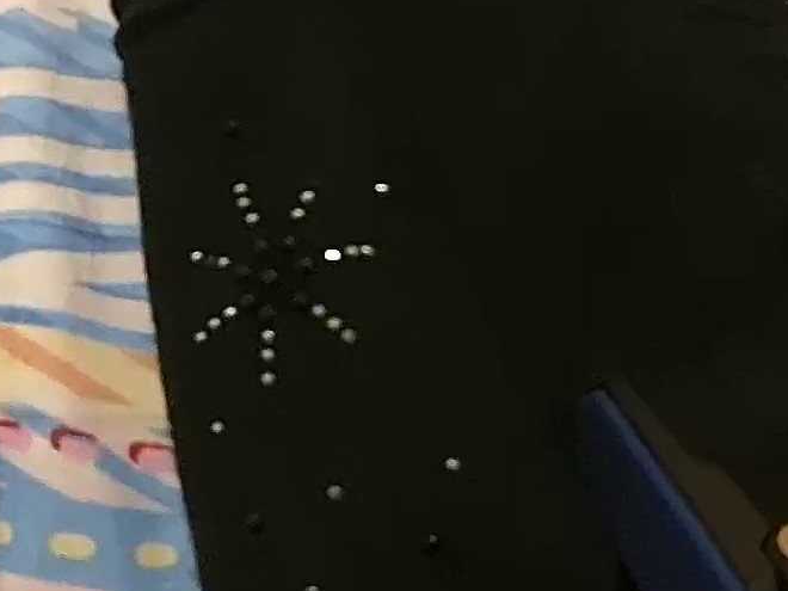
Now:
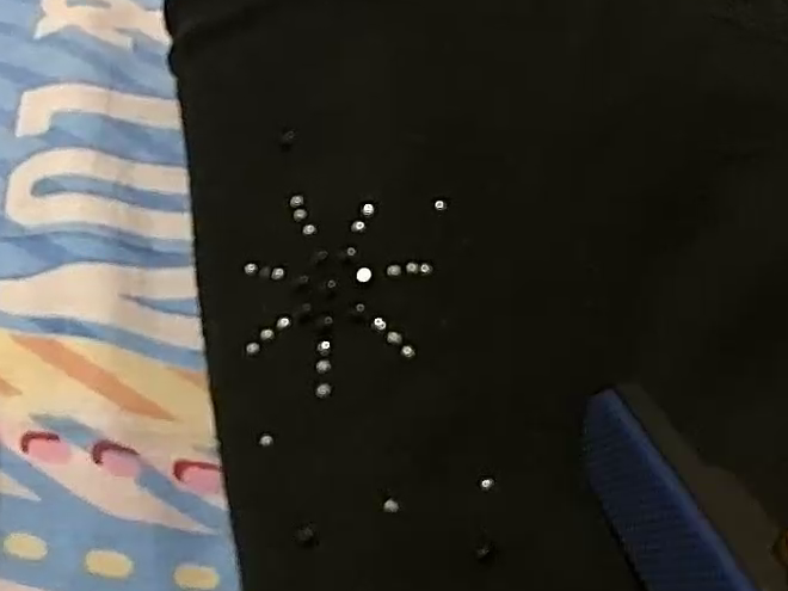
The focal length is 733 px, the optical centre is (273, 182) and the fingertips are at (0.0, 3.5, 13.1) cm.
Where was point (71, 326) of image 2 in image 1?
[25, 314]
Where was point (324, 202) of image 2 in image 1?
[268, 191]
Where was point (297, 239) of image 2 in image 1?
[241, 227]
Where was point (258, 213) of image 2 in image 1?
[203, 199]
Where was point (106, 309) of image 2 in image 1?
[59, 296]
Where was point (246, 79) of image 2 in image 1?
[195, 66]
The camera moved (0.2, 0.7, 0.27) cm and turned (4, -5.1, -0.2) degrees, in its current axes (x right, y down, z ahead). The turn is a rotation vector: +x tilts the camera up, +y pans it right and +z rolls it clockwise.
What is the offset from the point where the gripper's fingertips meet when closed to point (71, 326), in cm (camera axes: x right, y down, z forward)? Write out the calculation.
In image 1: (25, 314)
Lens distortion: small
Without the rotation = (25, 314) rotated by (-4, 5.1, 0.2) degrees = (92, 363)
Shift in y = 363 - 326 = 37 px
Pixels from centre = 363 - 182 = 181 px
Depth = (focal length * move down - pixels from centre * move ahead) / shift = (733 * 0.7 - 181 * 0.27) / 37 = (513.1 - 48.87) / 37 = 464.23 / 37 = 12.5 cm
Right of the camera: about -3.6 cm
Down from the camera: about 2.6 cm
From the fingertips = (right, down, depth) - fingertips = (-3.6, 2.6, 12.5) - (0.0, 3.5, 13.1) = (-3.6, -0.9, -0.6) cm
Would closing now pinch that exact spot? maybe
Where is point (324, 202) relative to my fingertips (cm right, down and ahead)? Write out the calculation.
In image 1: (268, 191)
Lens distortion: small
Without the rotation = (268, 191) rotated by (-4, 5.1, 0.2) degrees = (333, 243)
Shift in y = 243 - 202 = 41 px
Pixels from centre = 243 - 182 = 61 px
Depth = (focal length * move down - pixels from centre * move ahead) / shift = (733 * 0.7 - 61 * 0.27) / 41 = (513.1 - 16.47) / 41 = 496.63 / 41 = 12.1 cm
Right of the camera = (x - centre x) * depth / focal length = (324 - 273) * 12.1 / 733 = 0.8 cm
Down from the camera = (y - centre y) * depth / focal length = (202 - 182) * 12.1 / 733 = 0.3 cm
From the fingertips = (right, down, depth) - fingertips = (0.8, 0.3, 12.1) - (0.0, 3.5, 13.1) = (0.8, -3.2, -1.0) cm
Would closing now pinch that exact spot? no
